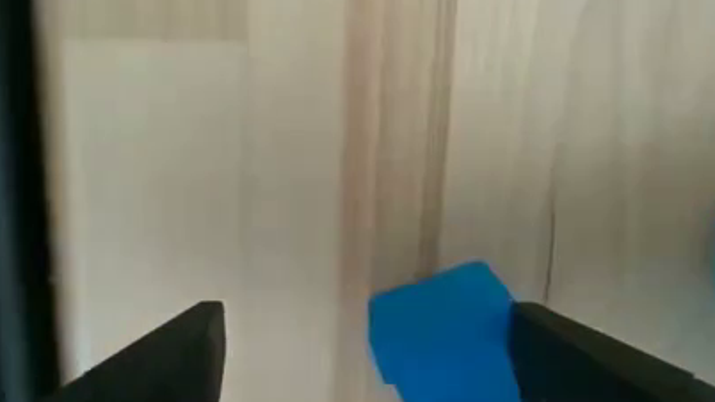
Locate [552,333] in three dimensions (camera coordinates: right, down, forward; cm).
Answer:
(3.1, 2.1, 9.3)

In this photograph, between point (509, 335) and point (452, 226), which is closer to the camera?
point (509, 335)

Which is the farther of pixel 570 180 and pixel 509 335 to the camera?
pixel 570 180

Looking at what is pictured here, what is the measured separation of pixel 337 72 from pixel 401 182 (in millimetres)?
29

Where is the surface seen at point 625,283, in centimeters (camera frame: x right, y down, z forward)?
(6.3, 2.0, 14.0)

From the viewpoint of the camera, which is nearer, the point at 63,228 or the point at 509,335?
the point at 509,335

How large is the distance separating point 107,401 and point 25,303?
89mm

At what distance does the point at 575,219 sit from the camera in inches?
5.41

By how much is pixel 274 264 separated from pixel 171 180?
0.104 feet

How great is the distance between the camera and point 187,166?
0.441ft

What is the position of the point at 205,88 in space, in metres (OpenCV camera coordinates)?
(-0.035, -0.026, 0.132)

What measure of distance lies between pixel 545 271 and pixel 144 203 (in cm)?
9.7

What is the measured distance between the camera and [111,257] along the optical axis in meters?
0.137

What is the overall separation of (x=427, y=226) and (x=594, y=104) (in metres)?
0.046

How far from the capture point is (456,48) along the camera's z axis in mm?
131

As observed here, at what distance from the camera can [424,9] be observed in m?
0.130

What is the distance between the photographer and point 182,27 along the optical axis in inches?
5.12

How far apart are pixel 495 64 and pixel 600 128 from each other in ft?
0.091

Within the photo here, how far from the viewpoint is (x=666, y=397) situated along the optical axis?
0.071 metres

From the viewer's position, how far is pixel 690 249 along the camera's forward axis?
13.9 cm

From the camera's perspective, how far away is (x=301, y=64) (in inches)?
5.17
